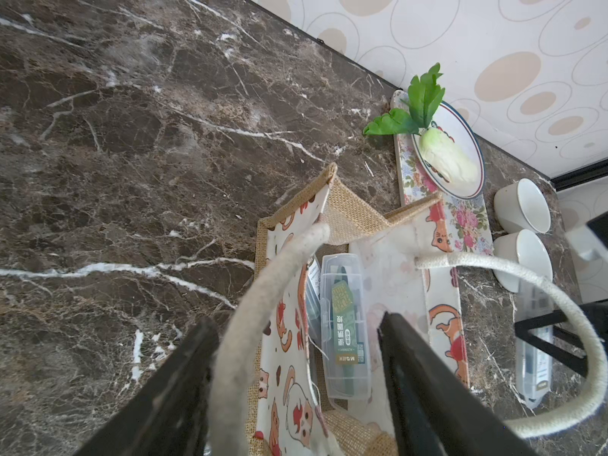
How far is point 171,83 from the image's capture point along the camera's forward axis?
307mm

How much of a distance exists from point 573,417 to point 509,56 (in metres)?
0.551

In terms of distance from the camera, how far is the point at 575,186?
709 millimetres

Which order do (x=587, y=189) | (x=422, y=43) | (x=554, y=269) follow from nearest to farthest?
(x=422, y=43) < (x=554, y=269) < (x=587, y=189)

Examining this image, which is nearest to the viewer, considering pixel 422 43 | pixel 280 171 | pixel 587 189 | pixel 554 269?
pixel 280 171

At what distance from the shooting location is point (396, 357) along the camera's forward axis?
0.264ft

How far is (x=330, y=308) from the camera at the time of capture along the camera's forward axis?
10.36 inches

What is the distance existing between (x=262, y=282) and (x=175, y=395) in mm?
38

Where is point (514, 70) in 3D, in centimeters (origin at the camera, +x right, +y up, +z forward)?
(40.7, 28.4, 48.6)

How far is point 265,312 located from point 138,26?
0.387 meters

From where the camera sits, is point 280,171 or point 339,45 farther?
point 339,45

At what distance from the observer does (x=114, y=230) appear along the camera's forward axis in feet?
0.809

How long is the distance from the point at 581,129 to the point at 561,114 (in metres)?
0.089

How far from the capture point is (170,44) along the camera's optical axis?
1.048 feet

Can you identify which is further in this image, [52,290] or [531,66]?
[531,66]

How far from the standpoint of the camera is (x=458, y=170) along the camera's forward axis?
1.434ft

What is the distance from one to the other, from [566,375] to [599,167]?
524 mm

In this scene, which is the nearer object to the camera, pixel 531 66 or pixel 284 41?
pixel 284 41

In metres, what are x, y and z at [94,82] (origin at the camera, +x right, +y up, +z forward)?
(-0.221, 0.144, 0.272)

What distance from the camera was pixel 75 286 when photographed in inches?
8.83

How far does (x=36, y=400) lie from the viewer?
19.8 centimetres

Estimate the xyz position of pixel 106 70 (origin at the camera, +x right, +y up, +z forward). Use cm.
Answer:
(-21.5, 16.0, 28.0)

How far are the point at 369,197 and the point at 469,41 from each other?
33.3 cm
